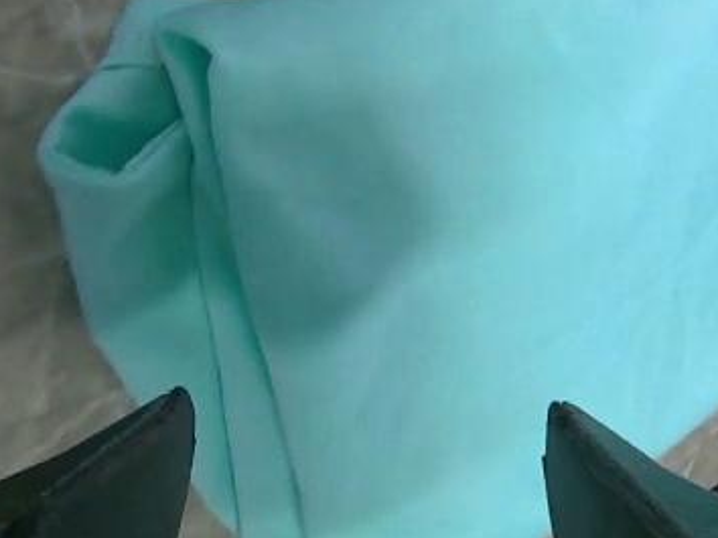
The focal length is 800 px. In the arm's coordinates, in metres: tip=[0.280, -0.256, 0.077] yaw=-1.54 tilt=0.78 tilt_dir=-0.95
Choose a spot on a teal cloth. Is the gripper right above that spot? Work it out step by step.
Teal cloth: at (394, 204)
Spot straight below the gripper: (275, 347)
Offset right in the image: about 0.032 m
Offset up in the image: about 0.026 m
Image right, in the arm's axes = (cos(yaw), sin(yaw)) = (cos(-1.54), sin(-1.54)) = (0.031, -1.000)
Image up, in the arm's axes = (-sin(yaw), cos(yaw)) = (1.000, 0.031)
Move = offset right * image right + offset up * image up = 0.032 * (0.031, -1.000) + 0.026 * (1.000, 0.031) = (0.027, -0.031) m
New position = tip + move = (0.280, -0.256) + (0.027, -0.031) = (0.307, -0.287) m
Length of the move = sqrt(0.027^2 + (-0.031)^2) = 0.041 m
Lined up (within 0.02 m)? 0.041 >= 0.02, so no
